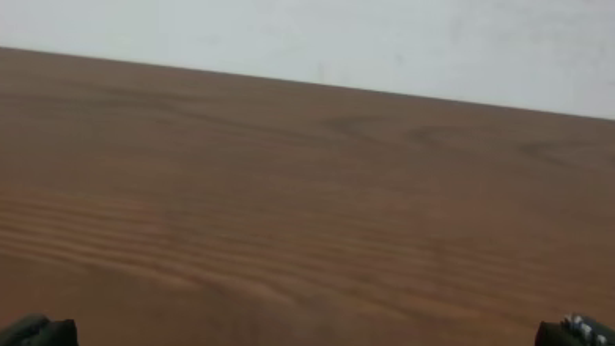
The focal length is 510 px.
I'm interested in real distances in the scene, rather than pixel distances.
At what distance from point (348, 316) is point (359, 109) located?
0.960 feet

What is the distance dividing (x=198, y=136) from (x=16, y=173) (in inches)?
6.15

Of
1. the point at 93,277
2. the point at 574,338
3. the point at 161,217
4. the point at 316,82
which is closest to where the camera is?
the point at 574,338

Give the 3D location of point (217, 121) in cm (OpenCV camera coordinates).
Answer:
(-9.0, -5.1, 51.5)

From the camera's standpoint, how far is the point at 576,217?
16.55 inches

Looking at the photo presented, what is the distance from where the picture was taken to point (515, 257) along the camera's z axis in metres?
0.37

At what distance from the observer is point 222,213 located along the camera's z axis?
0.39 meters

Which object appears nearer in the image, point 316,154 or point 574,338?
point 574,338

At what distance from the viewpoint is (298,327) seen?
1.001 ft

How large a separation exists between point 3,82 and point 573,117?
64.1 centimetres

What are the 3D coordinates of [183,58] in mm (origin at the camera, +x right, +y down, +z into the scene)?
(-149, -137, 614)

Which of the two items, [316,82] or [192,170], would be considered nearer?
[192,170]

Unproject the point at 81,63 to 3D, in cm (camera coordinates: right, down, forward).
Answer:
(-27.2, -13.2, 61.2)

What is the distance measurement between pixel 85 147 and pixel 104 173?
0.167ft

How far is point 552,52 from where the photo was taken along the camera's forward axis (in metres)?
0.56

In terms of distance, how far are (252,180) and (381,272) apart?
0.14 metres

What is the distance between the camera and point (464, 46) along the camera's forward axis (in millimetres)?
567

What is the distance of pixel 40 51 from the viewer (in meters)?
0.63

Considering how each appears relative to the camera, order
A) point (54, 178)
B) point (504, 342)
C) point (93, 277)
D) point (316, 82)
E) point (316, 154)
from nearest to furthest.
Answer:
1. point (504, 342)
2. point (93, 277)
3. point (54, 178)
4. point (316, 154)
5. point (316, 82)

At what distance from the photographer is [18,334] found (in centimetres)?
8.3

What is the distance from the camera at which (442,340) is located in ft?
1.00

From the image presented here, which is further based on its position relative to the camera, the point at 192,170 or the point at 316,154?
the point at 316,154

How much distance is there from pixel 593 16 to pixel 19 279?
578 mm
